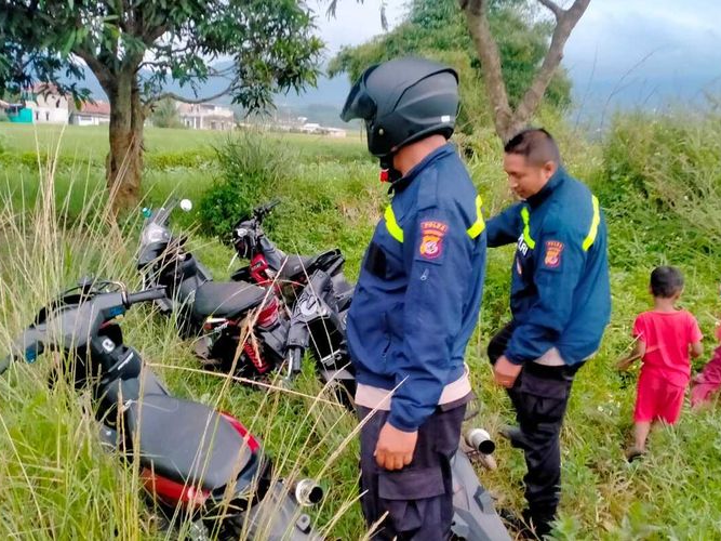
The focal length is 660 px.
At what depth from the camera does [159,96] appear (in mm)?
6433

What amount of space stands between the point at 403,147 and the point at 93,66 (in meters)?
4.73

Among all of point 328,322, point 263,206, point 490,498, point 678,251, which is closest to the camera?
point 490,498

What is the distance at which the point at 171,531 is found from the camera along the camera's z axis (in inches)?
73.2

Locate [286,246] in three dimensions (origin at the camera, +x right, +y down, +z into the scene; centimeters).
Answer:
(-75, -25, 669)

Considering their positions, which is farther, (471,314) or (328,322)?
(328,322)

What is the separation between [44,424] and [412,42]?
18.9 metres

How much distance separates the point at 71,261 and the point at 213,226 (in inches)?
149

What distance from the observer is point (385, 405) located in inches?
75.4

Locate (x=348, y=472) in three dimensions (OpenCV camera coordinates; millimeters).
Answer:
(-52, 878, 2871)

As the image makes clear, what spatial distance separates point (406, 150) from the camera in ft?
6.18

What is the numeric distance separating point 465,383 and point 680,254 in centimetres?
421

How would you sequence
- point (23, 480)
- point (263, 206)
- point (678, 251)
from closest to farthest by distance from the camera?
point (23, 480) < point (263, 206) < point (678, 251)

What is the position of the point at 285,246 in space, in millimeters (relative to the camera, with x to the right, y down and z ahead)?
(-758, -247, 6697)

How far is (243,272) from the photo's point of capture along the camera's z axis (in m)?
3.94

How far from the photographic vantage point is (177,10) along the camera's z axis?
4.60m

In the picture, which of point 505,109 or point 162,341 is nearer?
point 162,341

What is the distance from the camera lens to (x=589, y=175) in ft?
22.2

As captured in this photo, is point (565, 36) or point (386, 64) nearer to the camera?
point (386, 64)

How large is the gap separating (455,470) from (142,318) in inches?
77.9

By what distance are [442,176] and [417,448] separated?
78 centimetres

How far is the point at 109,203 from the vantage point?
9.38 feet

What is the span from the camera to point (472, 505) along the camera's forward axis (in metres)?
2.32
